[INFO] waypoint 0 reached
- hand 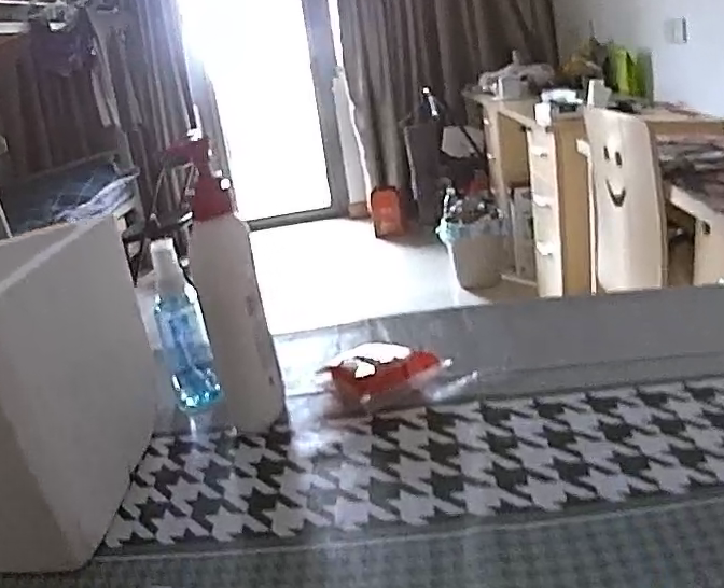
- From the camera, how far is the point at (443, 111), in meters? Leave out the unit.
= 3.31
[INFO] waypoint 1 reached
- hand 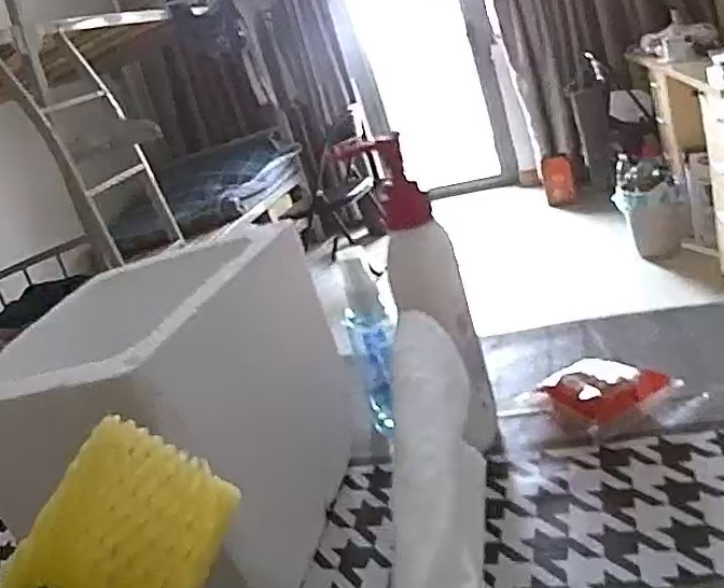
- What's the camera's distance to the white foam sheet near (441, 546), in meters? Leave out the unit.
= 0.09
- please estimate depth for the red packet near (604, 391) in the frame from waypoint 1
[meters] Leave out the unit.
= 0.38
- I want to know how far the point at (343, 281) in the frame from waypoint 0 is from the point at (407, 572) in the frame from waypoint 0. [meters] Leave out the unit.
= 2.74
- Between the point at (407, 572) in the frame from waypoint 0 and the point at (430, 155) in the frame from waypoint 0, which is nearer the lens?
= point at (407, 572) in the frame from waypoint 0
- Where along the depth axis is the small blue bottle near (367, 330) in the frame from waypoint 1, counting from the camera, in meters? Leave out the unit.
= 0.43
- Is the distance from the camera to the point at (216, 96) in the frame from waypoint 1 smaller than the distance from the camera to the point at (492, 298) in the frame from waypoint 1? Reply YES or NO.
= NO
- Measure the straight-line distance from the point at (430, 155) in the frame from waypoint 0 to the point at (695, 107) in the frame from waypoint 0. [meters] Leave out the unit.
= 1.57
